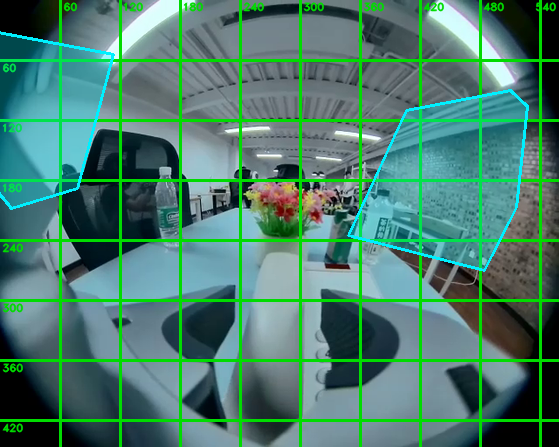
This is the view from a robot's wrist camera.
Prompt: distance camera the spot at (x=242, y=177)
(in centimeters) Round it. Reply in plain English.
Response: The spot at (x=242, y=177) has a depth from the camera of 241 centimetres.

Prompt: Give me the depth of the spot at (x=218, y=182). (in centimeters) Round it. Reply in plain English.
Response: In camera coordinates, the spot at (x=218, y=182) has a depth of 410 centimetres.

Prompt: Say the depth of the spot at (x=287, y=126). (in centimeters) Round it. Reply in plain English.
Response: The estimated depth of the spot at (x=287, y=126) from the camera is 331 centimetres.

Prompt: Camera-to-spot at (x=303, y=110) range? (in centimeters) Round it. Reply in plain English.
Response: Seen from the camera, the spot at (x=303, y=110) lies at a depth of 274 centimetres.

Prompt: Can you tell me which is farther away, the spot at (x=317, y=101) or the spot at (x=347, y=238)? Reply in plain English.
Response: Of the pair the spot at (x=317, y=101) and the spot at (x=347, y=238), the one farther out is the spot at (x=317, y=101).

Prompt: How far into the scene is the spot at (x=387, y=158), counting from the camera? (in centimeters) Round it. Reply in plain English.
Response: From where the picture was taken, the spot at (x=387, y=158) is about 337 centimetres away.

